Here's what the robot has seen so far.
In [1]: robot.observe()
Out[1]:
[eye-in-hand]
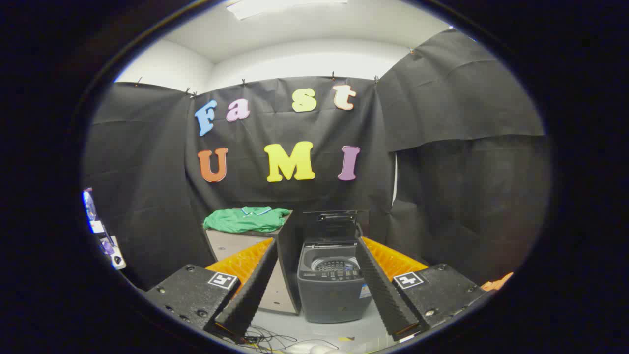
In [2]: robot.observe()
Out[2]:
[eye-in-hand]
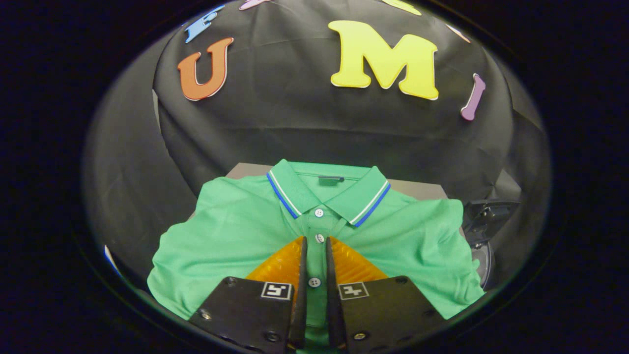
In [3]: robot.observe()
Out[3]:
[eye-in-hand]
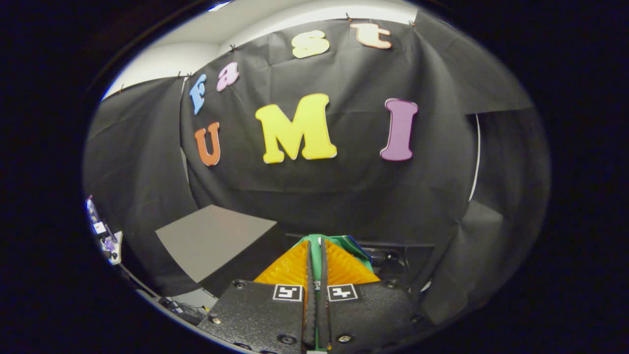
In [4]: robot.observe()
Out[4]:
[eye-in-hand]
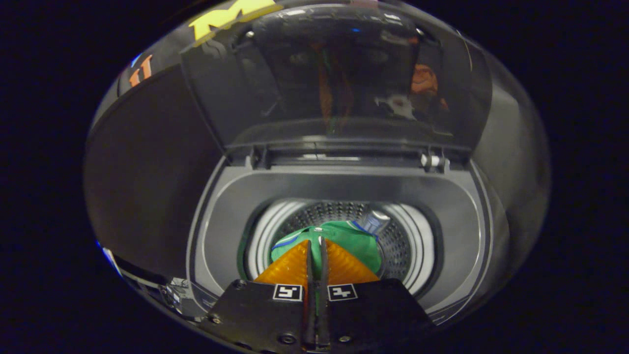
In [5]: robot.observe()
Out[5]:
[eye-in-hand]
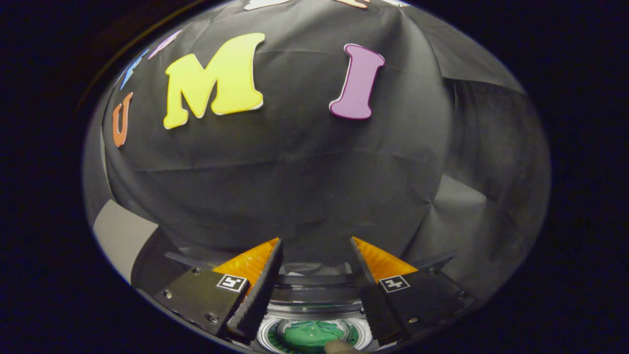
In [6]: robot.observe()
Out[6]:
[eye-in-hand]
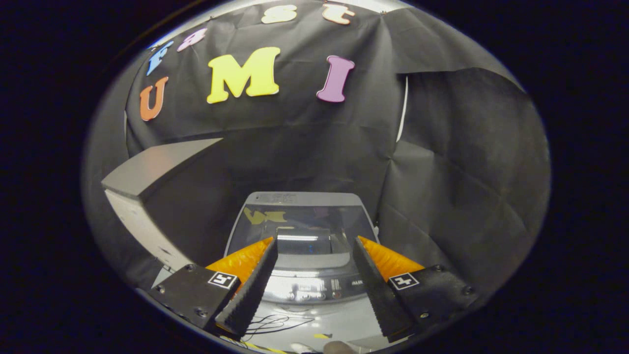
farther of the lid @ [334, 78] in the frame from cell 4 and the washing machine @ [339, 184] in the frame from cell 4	the washing machine
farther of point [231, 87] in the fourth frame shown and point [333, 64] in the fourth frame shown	point [231, 87] in the fourth frame shown
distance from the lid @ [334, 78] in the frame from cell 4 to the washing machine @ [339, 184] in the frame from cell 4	5.5 inches
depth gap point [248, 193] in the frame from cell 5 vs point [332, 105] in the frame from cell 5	3.9 inches
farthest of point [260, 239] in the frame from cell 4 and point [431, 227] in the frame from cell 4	point [260, 239] in the frame from cell 4
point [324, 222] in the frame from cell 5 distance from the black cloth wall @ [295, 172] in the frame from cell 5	9.2 inches
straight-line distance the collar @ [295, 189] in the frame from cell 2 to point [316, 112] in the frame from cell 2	14.6 inches
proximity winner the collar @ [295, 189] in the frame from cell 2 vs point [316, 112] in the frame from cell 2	the collar @ [295, 189] in the frame from cell 2
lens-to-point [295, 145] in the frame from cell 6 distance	16.5 inches
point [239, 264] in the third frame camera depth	11.1 inches
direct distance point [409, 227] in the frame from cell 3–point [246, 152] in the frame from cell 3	34.1 inches
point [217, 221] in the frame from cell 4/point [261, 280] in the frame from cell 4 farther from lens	point [217, 221] in the frame from cell 4
